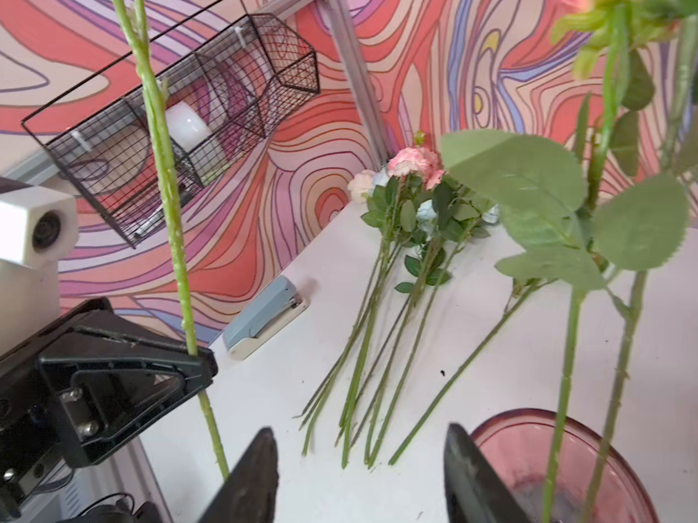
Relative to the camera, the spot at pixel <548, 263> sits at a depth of 7 in.
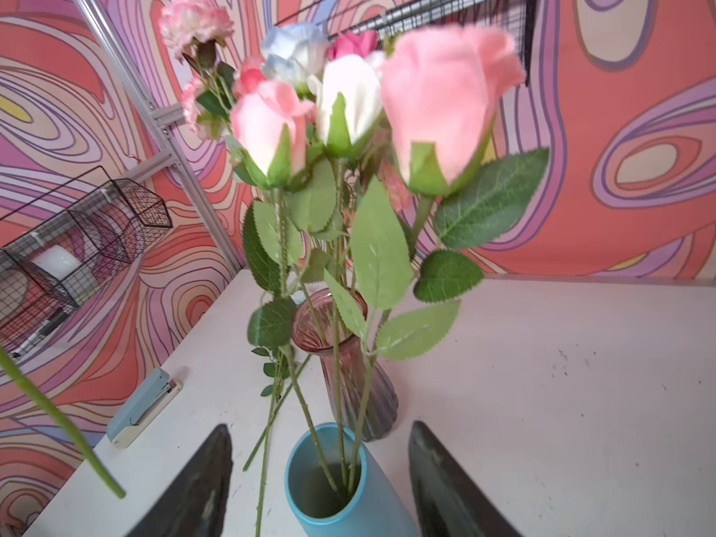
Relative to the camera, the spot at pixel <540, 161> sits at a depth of 6 in.
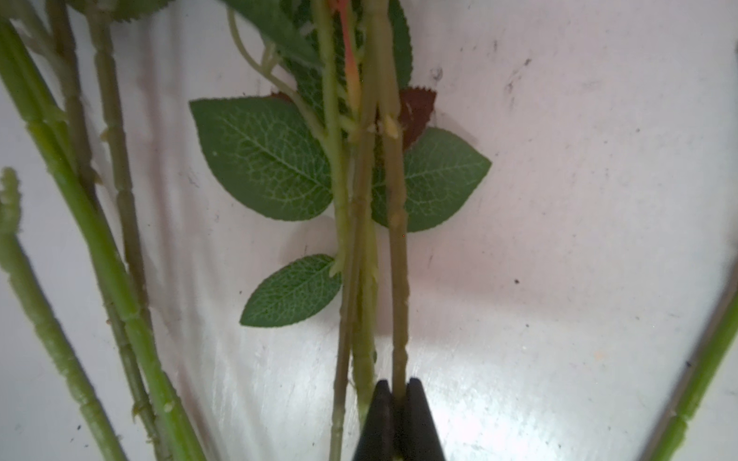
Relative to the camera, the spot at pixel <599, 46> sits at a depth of 4 in.
